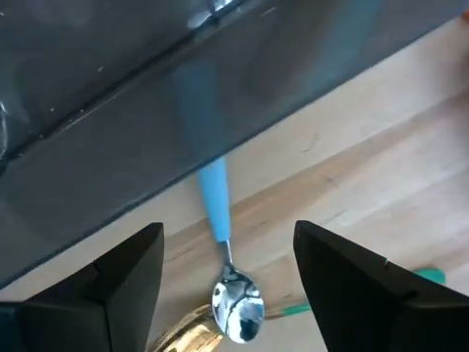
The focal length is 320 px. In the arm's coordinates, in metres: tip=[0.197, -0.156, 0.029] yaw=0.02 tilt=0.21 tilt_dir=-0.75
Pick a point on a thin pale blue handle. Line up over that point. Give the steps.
Thin pale blue handle: pixel (213, 174)
Where the gripper would land: (210, 178)
Error right in the picture ~ 0.001 m
Error up in the picture ~ 0.002 m
Picture right, in the arm's axes = (cos(yaw), sin(yaw)) = (cos(0.02), sin(0.02)) = (1.000, 0.020)
Picture up, in the arm's axes = (-sin(yaw), cos(yaw)) = (-0.020, 1.000)
Move = error right * picture right + error up * picture up = 0.001 * (1.000, 0.020) + 0.002 * (-0.020, 1.000) = (0.001, 0.002) m
New position = tip + move = (0.197, -0.156) + (0.001, 0.002) = (0.198, -0.154) m
Length of the move = sqrt(0.001**2 + 0.002**2) = 0.002 m
Lined up already (within 0.02 m)? 0.002 < 0.02, so yes
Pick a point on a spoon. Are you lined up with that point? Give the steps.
Spoon: pixel (236, 297)
Where the gripper would land: (210, 178)
Error right in the picture ~ 0.014 m
Error up in the picture ~ -0.070 m
Picture right, in the arm's axes = (cos(yaw), sin(yaw)) = (cos(0.02), sin(0.02)) = (1.000, 0.020)
Picture up, in the arm's axes = (-sin(yaw), cos(yaw)) = (-0.020, 1.000)
Move = error right * picture right + error up * picture up = 0.014 * (1.000, 0.020) + (-0.070) * (-0.020, 1.000) = (0.015, -0.070) m
New position = tip + move = (0.197, -0.156) + (0.015, -0.070) = (0.212, -0.226) m
Length of the move = sqrt(0.015**2 + (-0.070)**2) = 0.072 m
Lined up (within 0.02 m)? 0.072 >= 0.02, so no
